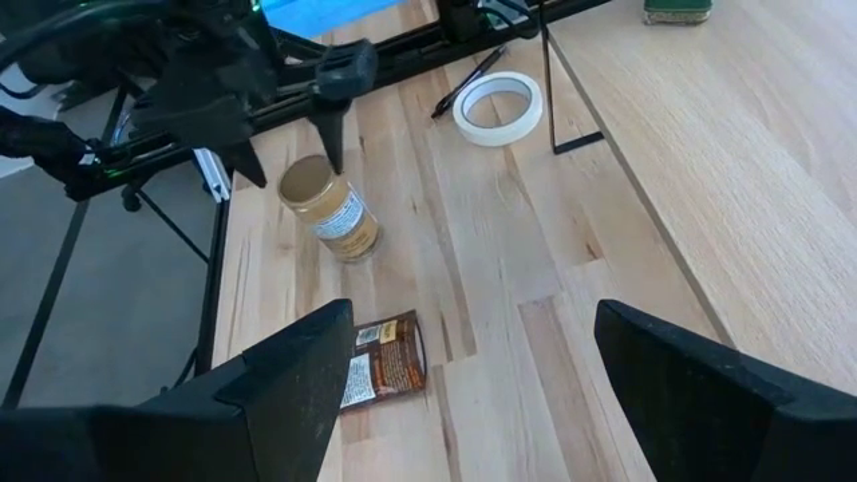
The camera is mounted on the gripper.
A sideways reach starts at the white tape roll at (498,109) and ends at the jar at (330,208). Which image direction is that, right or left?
left
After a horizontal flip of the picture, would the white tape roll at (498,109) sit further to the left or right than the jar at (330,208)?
left
